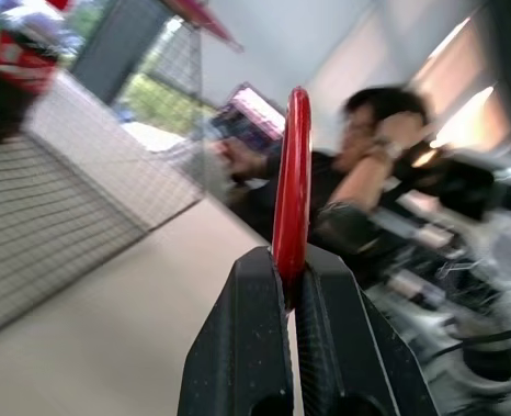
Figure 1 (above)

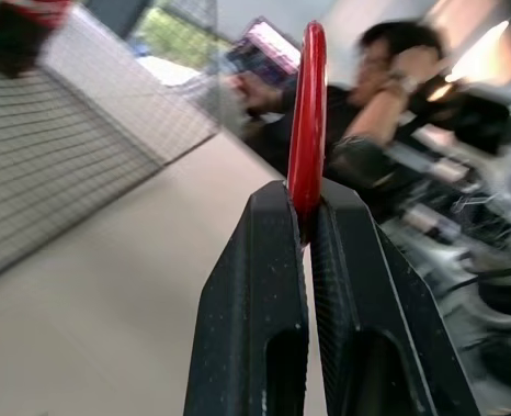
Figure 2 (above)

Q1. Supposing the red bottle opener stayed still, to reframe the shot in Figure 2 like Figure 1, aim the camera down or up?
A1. Up

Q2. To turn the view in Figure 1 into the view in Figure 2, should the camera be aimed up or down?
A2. Down

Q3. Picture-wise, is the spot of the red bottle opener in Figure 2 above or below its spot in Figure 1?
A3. Above

